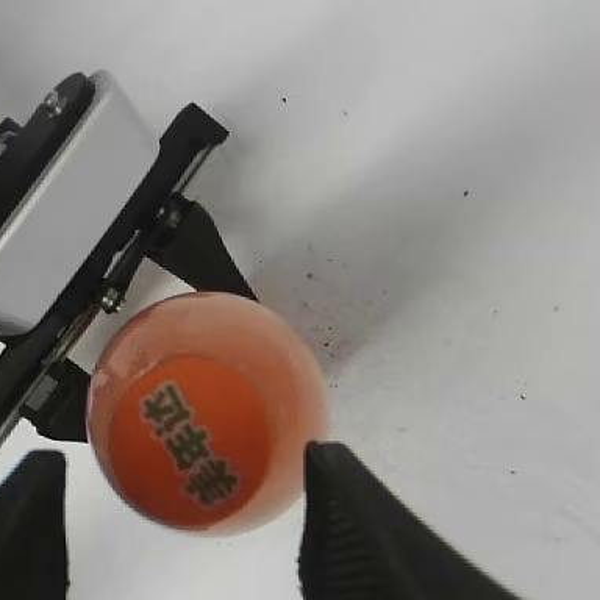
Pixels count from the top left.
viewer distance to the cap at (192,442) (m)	0.132
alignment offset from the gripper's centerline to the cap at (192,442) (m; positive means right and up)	0.002, 0.004
